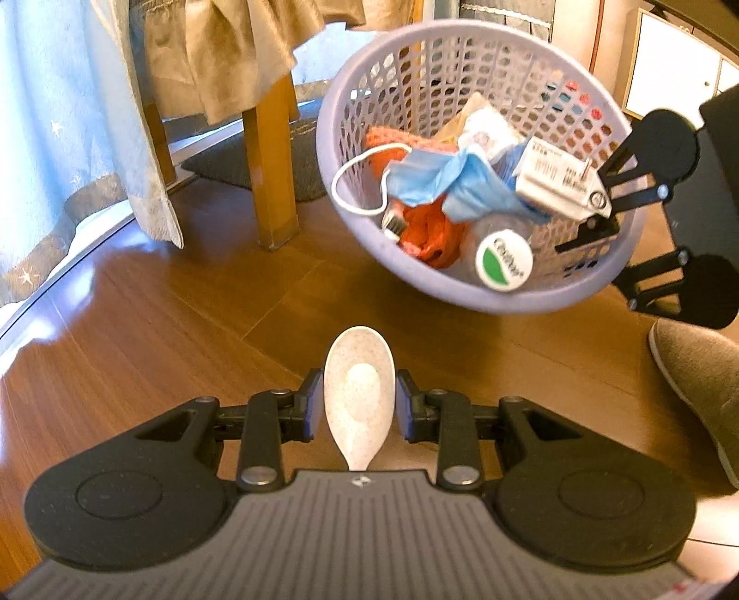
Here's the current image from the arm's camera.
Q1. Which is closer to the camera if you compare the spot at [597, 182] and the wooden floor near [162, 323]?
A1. The spot at [597, 182], I think.

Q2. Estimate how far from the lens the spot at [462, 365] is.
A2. 31.8 centimeters, roughly.

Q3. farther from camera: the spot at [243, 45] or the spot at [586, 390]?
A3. The spot at [586, 390], I'd say.

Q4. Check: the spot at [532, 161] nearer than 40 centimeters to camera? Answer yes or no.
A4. Yes

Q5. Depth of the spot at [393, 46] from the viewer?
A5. Roughly 21.8 centimeters.

